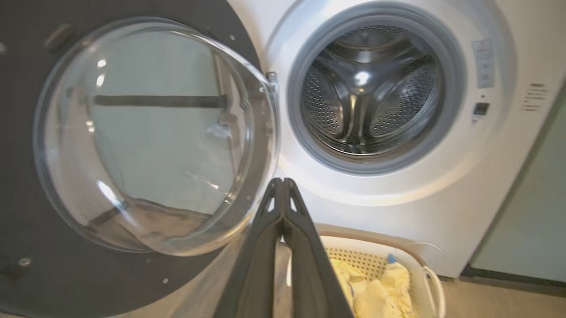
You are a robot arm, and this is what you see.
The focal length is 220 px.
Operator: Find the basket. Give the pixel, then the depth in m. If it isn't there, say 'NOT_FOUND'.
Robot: (417, 282), 0.481 m
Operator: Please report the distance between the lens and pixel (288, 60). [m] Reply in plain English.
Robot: About 0.446 m from the camera.
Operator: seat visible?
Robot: no
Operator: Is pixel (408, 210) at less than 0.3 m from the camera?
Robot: no
